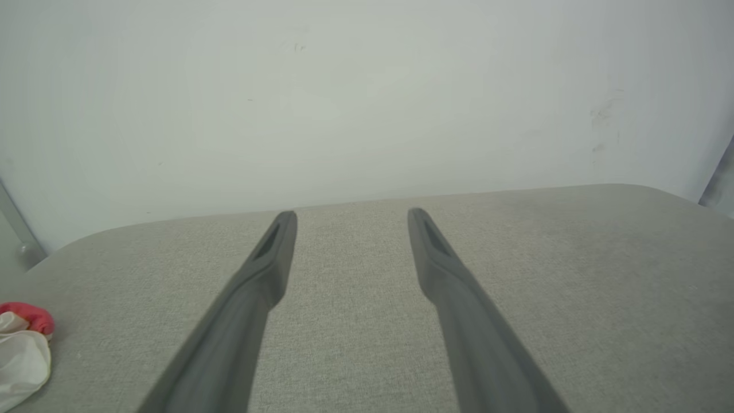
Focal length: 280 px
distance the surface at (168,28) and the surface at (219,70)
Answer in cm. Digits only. 10.7
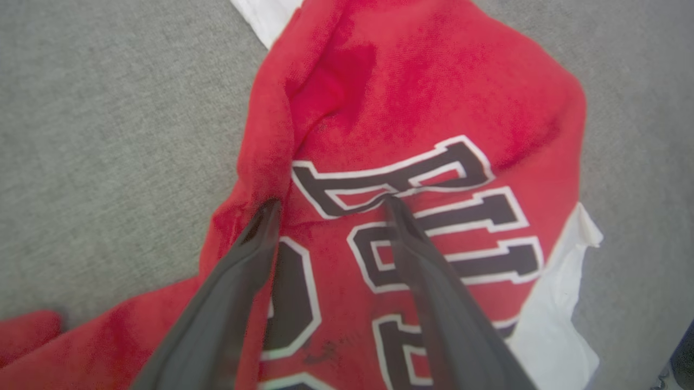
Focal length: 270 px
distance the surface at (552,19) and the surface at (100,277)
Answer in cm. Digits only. 29.6
